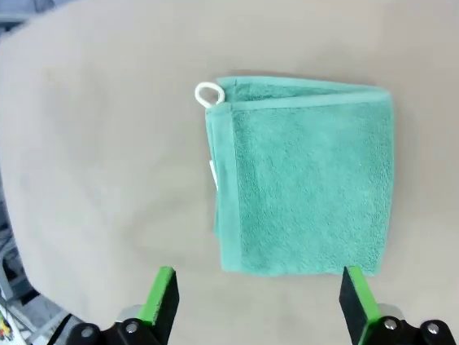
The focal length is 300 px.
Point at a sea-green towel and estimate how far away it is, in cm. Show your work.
Pixel: (304, 174)
Opposite edges: (214, 175), (393, 175)
Apparent size = 393 − 214 = 179 px
Physical size ≈ 17.4 cm
Distance from the camera = focal length × physical size / apparent size = 300 × 17.4 / 179 = 29.2 cm
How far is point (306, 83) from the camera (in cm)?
25.5
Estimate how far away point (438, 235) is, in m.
0.26
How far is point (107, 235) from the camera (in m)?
0.41
